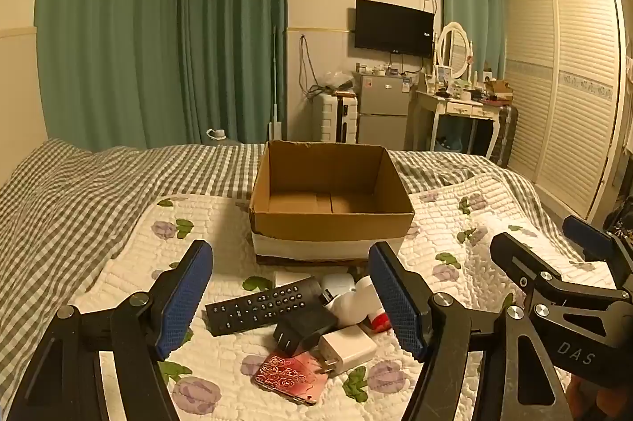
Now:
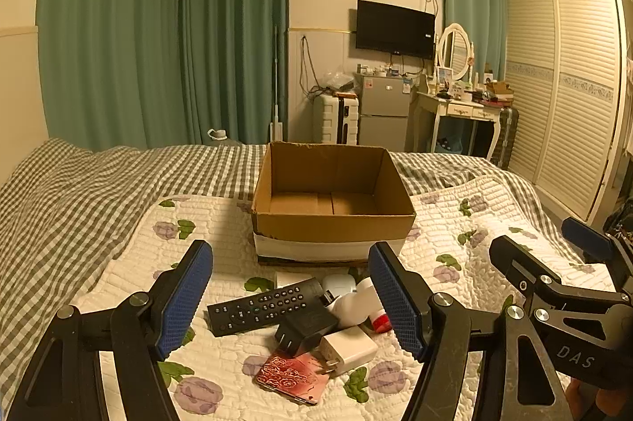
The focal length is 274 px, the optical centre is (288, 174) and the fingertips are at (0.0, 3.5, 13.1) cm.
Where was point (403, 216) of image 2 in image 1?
[402, 215]
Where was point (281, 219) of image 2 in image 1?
[279, 218]
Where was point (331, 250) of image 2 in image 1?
[330, 249]
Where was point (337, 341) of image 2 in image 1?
[336, 340]
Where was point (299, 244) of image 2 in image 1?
[298, 243]
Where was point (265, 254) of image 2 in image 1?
[264, 253]
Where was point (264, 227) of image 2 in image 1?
[263, 226]
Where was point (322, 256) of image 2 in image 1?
[321, 255]
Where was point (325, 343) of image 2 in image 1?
[324, 342]
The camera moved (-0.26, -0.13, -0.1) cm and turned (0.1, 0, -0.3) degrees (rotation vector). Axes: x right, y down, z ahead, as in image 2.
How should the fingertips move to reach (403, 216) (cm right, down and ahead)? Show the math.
Same point in image 1: (402, 215)
Lens distortion: small
Corrected for the turn = (402, 215) rotated by (-0.1, 0, 0.3) degrees = (402, 216)
Disparity in x = 402 - 403 = -1 px, too small to triangulate
Depth: about 32.6 cm
Right of the camera: about 14.7 cm
Down from the camera: about 5.4 cm
From the fingertips = (right, down, depth) - fingertips = (14.7, 5.4, 32.6) - (0.0, 3.5, 13.1) = (14.7, 1.9, 19.5) cm
If I closed now, would that point be between the fingertips? no
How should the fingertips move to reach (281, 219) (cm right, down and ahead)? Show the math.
Same point in image 1: (279, 218)
Lens distortion: small
Corrected for the turn = (279, 218) rotated by (-0.1, 0, 0.3) degrees = (279, 218)
Disparity in x = 279 - 281 = -2 px, too small to triangulate
Depth: about 32.9 cm
Right of the camera = (x - centre x) * depth / focal length = (281 - 288) * 32.9 / 274 = -0.8 cm
Down from the camera = (y - centre y) * depth / focal length = (219 - 174) * 32.9 / 274 = 5.4 cm
From the fingertips = (right, down, depth) - fingertips = (-0.8, 5.4, 32.9) - (0.0, 3.5, 13.1) = (-0.8, 1.9, 19.8) cm
If I closed now, would that point be between the fingertips? no
